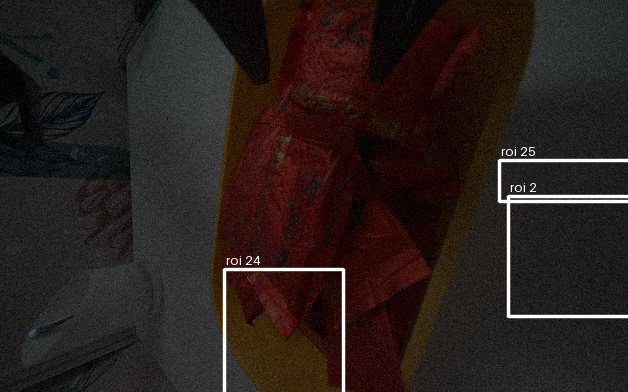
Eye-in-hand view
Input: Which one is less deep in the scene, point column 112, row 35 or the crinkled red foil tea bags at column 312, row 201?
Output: The crinkled red foil tea bags at column 312, row 201 is closest.
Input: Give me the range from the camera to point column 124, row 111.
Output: Point column 124, row 111 sits about 25.6 in away.
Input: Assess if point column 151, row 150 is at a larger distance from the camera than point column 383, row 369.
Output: yes
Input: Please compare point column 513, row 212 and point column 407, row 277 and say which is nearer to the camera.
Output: Point column 407, row 277 is nearer.
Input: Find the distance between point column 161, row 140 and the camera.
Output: Depth: 17.5 in.
